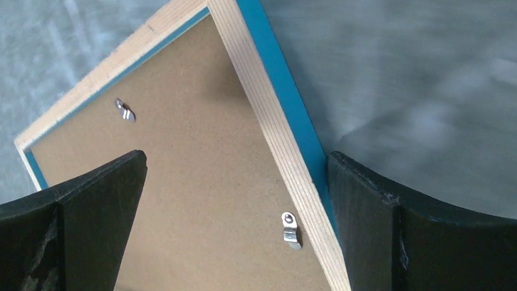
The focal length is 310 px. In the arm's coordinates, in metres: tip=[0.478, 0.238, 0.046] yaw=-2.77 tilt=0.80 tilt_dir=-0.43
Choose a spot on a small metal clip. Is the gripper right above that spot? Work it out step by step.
Small metal clip: at (290, 226)
Going straight down, the gripper lands at: (255, 145)
Error right in the image ≈ 0.022 m
Error up in the image ≈ -0.042 m
Image right, in the arm's axes = (cos(yaw), sin(yaw)) = (cos(-2.77), sin(-2.77)) = (-0.932, -0.363)
Image up, in the arm's axes = (-sin(yaw), cos(yaw)) = (0.363, -0.932)
Move = error right × image right + error up × image up = 0.022 × (-0.932, -0.363) + (-0.042) × (0.363, -0.932) = (-0.036, 0.031) m
Goal = tip + move = (0.478, 0.238) + (-0.036, 0.031) = (0.442, 0.269) m
Distance to move = √((-0.036)² + 0.031²) = 0.048 m
Lined up (within 0.02 m)? 0.048 ≥ 0.02, so no
